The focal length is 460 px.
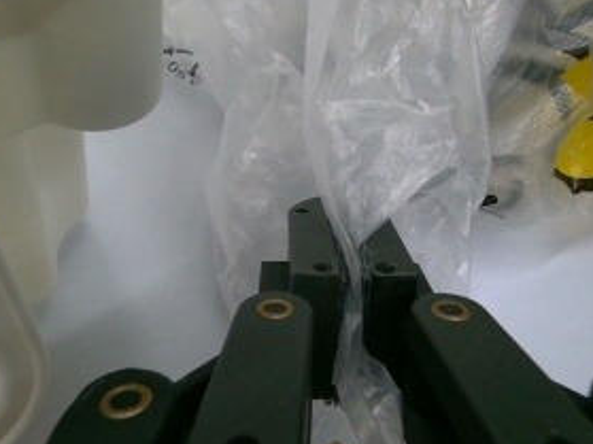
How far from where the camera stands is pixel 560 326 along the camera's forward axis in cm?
13.1

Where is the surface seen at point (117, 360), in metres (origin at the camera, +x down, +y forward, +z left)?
(0.031, 0.100, 0.040)

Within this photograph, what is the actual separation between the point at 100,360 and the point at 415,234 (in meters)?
0.07

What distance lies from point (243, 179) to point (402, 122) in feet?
0.12

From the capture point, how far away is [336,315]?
0.08 meters

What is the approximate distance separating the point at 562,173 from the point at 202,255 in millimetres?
111

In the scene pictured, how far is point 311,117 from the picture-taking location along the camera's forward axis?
97 millimetres

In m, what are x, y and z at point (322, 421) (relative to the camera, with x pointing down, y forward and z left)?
(0.038, 0.086, -0.005)

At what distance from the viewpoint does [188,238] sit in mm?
116

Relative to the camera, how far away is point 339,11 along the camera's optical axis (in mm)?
96

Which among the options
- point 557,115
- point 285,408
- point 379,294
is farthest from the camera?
point 557,115

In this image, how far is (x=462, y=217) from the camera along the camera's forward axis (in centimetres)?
10.3

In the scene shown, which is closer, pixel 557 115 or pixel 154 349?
pixel 154 349

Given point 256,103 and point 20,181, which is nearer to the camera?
point 20,181

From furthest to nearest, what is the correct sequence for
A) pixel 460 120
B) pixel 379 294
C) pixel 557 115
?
pixel 557 115 > pixel 460 120 > pixel 379 294

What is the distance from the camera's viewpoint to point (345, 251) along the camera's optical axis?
0.09 metres

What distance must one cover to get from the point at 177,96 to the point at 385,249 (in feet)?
0.31

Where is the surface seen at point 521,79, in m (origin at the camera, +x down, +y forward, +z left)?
(-0.039, 0.126, -0.061)

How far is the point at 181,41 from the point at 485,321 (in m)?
0.12

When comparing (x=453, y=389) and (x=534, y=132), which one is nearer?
(x=453, y=389)

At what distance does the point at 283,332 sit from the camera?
66 millimetres

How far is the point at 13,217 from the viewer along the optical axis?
0.221 ft
